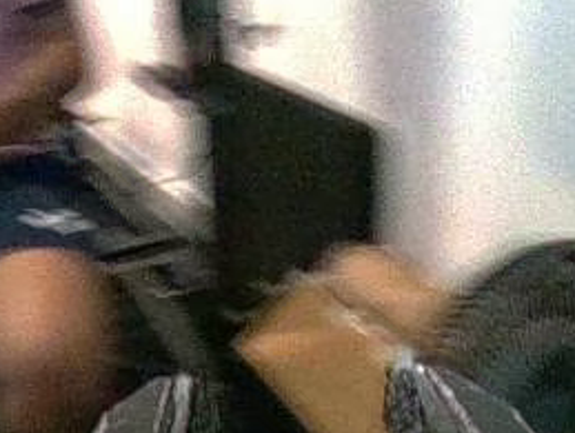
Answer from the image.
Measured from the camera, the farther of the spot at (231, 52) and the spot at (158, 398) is the spot at (231, 52).
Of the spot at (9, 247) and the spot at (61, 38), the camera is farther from the spot at (61, 38).
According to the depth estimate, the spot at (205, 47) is 1093 millimeters from the camera.
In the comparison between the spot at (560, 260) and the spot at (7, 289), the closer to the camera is the spot at (560, 260).
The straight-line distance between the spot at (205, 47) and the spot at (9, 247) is 336 millimeters.
